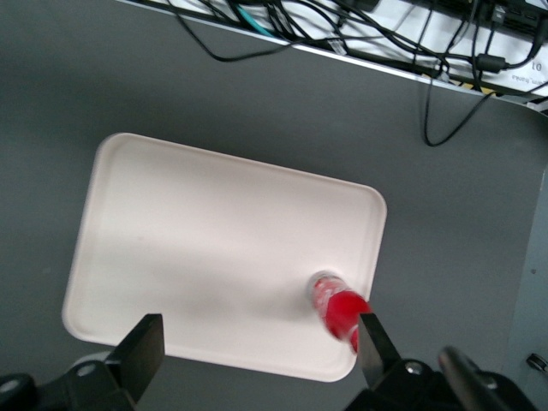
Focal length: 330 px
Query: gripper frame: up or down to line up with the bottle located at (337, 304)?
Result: It's down.
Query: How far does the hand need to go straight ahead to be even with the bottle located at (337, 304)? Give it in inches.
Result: 7.0 inches in the pointing direction.
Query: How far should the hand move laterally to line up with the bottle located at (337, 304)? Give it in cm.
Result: Maybe 7.0 centimeters to the right.
